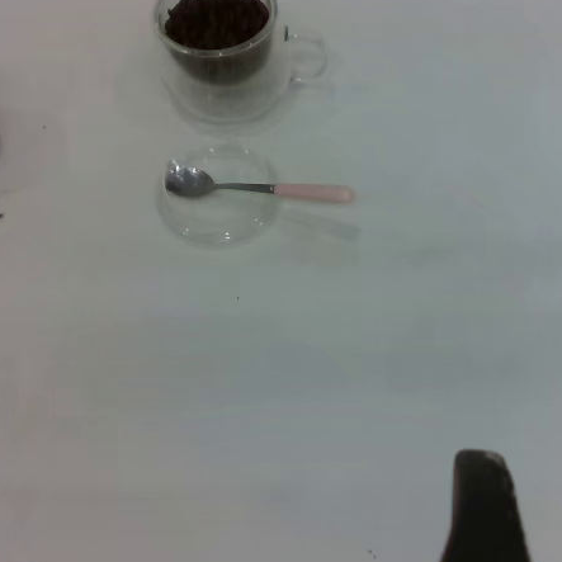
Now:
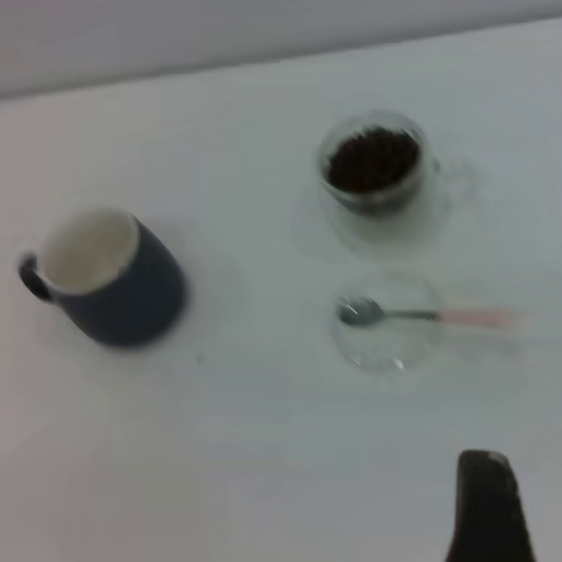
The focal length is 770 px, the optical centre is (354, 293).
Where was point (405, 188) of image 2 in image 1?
[250, 47]
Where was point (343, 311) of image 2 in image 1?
[169, 178]
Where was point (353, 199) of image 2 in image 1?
[191, 53]
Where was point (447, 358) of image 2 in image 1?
[278, 236]
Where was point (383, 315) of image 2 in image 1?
[214, 185]
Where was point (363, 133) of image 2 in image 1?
out of view
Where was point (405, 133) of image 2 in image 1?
out of view
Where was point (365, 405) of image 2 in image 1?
[187, 277]
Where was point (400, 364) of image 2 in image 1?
[227, 237]
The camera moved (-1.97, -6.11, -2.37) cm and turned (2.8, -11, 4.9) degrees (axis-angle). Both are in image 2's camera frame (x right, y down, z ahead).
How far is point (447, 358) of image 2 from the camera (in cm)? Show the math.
Match in image 1: (278, 236)
Lens distortion: small
With the camera's turn undone = (278, 236) rotated by (-2.8, 11, -4.9) degrees = (423, 274)
Disparity in y = 274 − 358 = -84 px
Pixels from centre = 274 − 293 = -19 px
Depth = (focal length × move down − pixels from centre × move ahead) ÷ disparity = (770 × (-6.11) − (-19) × (-2.37)) ÷ (-84) = (-4704.7 − 45.03) ÷ (-84) = -4749.73 ÷ (-84) = 56.5 cm
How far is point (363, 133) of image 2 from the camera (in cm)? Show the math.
Match in image 1: out of view, so can't triangulate
Depth ≈ 60.1 cm
